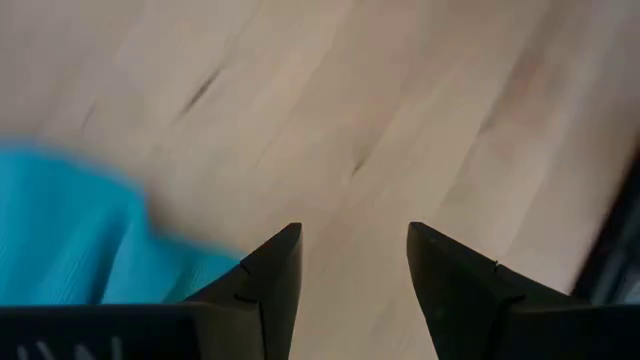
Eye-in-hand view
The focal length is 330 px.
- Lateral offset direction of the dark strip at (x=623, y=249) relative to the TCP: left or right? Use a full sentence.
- Relative to my fingers, the dark strip at (x=623, y=249) is on my right.
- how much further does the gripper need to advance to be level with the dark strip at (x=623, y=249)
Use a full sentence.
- The remaining forward travel before the fingers are even with the dark strip at (x=623, y=249) is 6.8 cm.
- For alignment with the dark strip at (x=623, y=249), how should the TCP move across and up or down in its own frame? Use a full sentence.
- Aligning the claw with the dark strip at (x=623, y=249) in gripper coordinates takes 16.6 cm to the right and 4.6 cm down.
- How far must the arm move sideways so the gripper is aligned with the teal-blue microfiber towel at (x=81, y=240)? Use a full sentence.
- The left/right gap between the gripper fingers and the teal-blue microfiber towel at (x=81, y=240) measures 11.2 cm to the left.
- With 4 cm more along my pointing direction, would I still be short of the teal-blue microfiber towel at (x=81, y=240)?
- nope
